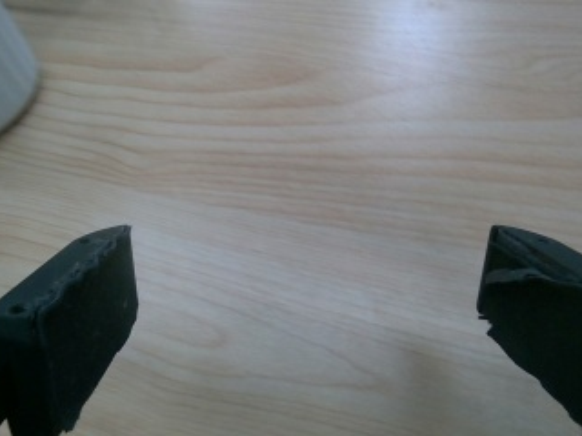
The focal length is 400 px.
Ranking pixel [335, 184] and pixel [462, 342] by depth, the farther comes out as pixel [335, 184].
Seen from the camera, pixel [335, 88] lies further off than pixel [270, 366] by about 6 centimeters.
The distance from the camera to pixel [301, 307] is 13 centimeters.
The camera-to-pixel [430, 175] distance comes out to 15 centimeters.
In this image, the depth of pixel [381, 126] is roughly 17 centimeters.
